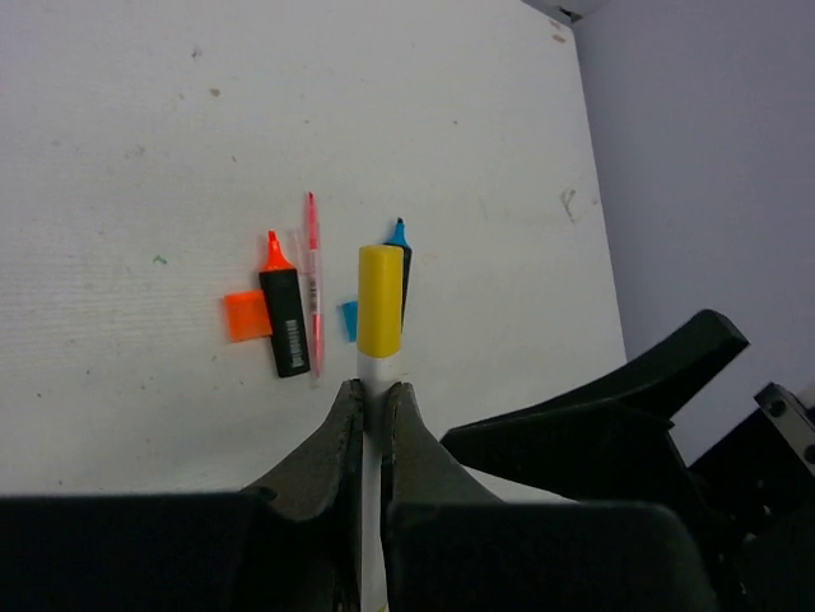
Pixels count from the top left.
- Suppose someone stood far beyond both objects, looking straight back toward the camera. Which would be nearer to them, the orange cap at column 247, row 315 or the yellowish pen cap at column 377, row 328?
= the orange cap
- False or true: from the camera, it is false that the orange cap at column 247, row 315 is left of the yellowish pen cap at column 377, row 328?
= false
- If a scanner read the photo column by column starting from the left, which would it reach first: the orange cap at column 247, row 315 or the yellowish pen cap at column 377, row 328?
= the orange cap
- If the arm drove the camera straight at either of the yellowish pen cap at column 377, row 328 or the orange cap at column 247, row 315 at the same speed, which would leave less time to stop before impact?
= the yellowish pen cap
